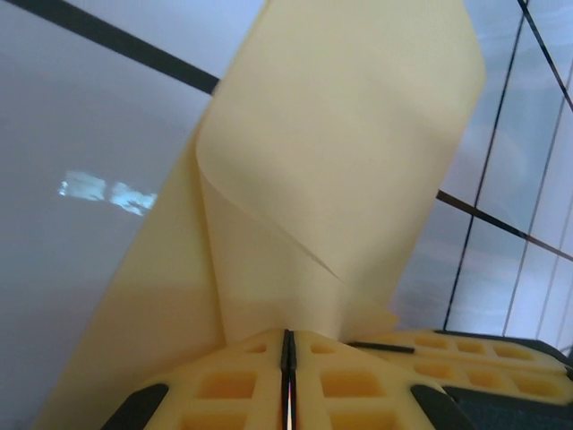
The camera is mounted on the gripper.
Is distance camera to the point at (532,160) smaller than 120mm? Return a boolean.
False
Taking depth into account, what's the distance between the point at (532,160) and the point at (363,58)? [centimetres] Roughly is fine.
About 17cm
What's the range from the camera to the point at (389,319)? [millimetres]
About 136mm
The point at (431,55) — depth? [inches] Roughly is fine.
About 5in
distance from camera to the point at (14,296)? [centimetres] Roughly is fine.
About 6cm
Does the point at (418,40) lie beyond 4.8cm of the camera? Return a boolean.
True
